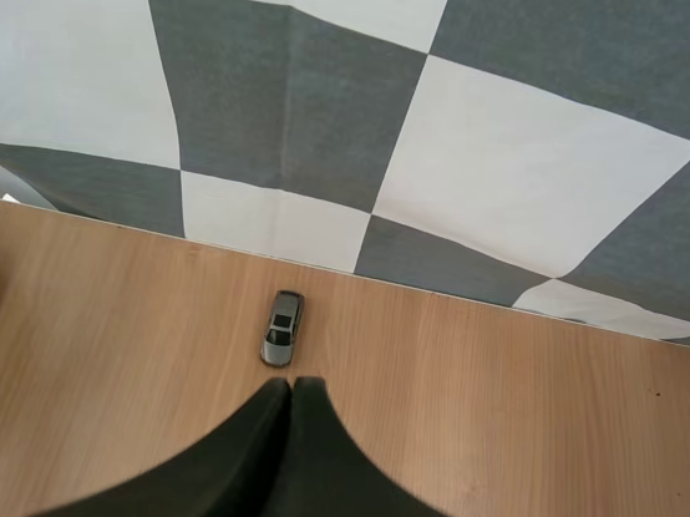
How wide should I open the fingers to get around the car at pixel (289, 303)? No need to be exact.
25 mm

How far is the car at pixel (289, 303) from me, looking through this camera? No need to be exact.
411 mm

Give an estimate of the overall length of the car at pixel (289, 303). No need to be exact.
64 mm

